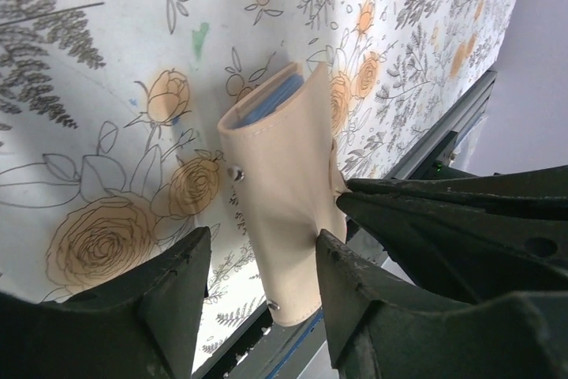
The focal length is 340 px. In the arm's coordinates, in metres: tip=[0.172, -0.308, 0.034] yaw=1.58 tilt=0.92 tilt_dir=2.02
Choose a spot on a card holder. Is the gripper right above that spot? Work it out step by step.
Card holder: at (274, 128)
Where the gripper would land: (260, 235)
Gap right in the picture: about -0.003 m
Gap up in the picture: about 0.052 m
Picture right, in the arm's axes = (cos(yaw), sin(yaw)) = (cos(1.58), sin(1.58)) = (-0.009, 1.000)
Picture up, in the arm's axes = (-sin(yaw), cos(yaw)) = (-1.000, -0.009)
Move = gap right * picture right + gap up * picture up = -0.003 * (-0.009, 1.000) + 0.052 * (-1.000, -0.009) = (-0.052, -0.003) m
Target = tip + move = (0.172, -0.308) + (-0.052, -0.003) = (0.120, -0.311) m
Length of the move = sqrt((-0.052)^2 + (-0.003)^2) = 0.052 m
Lined up (within 0.02 m)? 0.052 >= 0.02, so no
